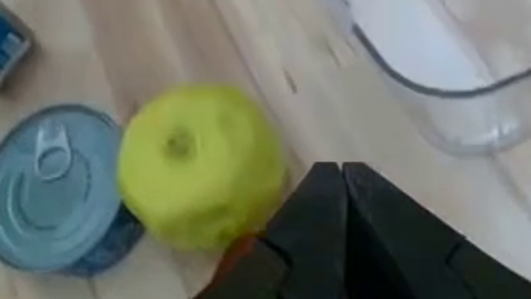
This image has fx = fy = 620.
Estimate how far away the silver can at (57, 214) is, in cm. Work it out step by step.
Physical size ≈ 8.8 cm
Edges: (35, 113), (71, 275)
Size in pixels = √((71 - 35)² + (275 - 113)²) = 166 px
Distance from the camera = focal length × physical size / size in pixels = 620 × 8.8 / 166 = 32.9 cm
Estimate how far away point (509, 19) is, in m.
0.309
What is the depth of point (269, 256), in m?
0.070
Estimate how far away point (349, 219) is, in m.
0.086
